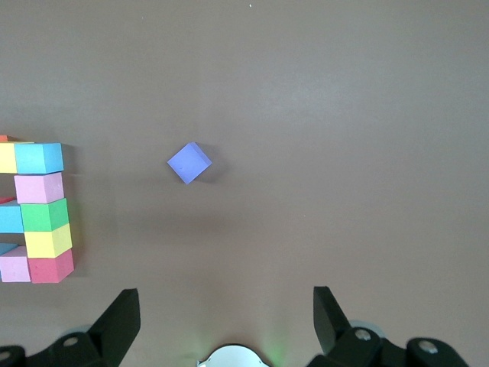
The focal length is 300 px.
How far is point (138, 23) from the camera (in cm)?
59.9
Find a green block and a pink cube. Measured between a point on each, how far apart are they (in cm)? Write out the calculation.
Green block: at (40, 217), depth ≈ 61.5 cm
Pink cube: at (14, 267), depth ≈ 63.4 cm
Offset in the image plane ≈ 13.0 cm
Depth offset = 63.4 - 61.5 = 1.9 cm
Total distance = sqrt(offset in the image plane^2 + depth offset^2) = sqrt(13.0^2 + 1.9^2) = 13.1 cm
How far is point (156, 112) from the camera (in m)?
0.63
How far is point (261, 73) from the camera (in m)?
0.61
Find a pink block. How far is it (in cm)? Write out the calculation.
Pixel: (36, 189)
Edge pixels: (38, 175), (40, 202)
Size in pixels = sqrt((40 - 38)^2 + (202 - 175)^2) = 27 px
Real size ≈ 5.7 cm
Distance from the camera = focal length * real size / size in pixels = 300 * 5.7 / 27 = 63.3 cm
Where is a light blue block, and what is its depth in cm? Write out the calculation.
Pixel: (191, 160)
Edge pixels: (177, 173), (202, 151)
Size in pixels = sqrt((202 - 177)^2 + (173 - 151)^2) = 33 px
Real size ≈ 6.6 cm
Distance from the camera = focal length * real size / size in pixels = 300 * 6.6 / 33 = 60.0 cm
